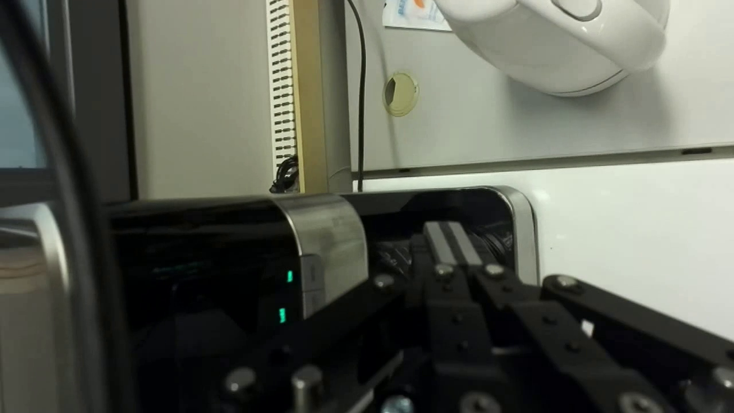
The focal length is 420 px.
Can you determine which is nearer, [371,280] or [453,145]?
[371,280]

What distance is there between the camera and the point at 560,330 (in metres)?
0.096

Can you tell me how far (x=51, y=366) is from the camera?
0.132 m

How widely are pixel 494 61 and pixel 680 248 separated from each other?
227 millimetres

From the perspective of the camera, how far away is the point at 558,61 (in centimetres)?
39.0

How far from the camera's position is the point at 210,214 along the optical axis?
0.173 meters

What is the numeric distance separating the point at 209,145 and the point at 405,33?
0.350 m

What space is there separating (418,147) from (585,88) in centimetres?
25.3

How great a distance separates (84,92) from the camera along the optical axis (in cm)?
46.9

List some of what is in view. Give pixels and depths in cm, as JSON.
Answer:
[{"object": "btns", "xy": [312, 273], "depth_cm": 19.2}]

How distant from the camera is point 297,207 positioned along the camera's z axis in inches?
8.06

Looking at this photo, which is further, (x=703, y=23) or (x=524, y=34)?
(x=703, y=23)

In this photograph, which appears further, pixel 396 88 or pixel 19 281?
pixel 396 88

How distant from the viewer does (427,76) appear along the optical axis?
2.097 ft

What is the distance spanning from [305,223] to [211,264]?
0.049m

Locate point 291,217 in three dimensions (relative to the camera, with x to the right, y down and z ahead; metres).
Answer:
(-0.035, 0.005, 0.196)

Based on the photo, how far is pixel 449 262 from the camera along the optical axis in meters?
0.137

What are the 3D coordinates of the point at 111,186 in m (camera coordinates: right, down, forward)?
(-0.294, -0.024, 0.484)
